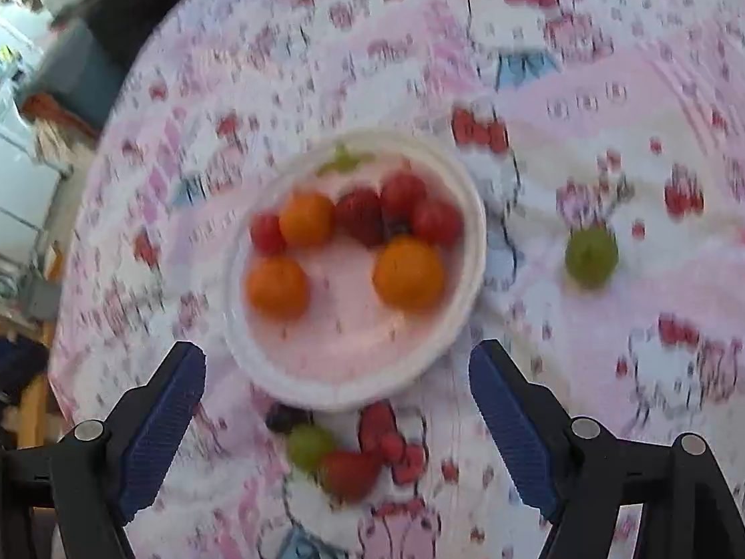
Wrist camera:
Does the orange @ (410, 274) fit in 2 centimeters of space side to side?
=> no
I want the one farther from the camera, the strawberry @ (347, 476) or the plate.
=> the plate
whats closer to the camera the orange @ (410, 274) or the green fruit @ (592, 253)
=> the green fruit
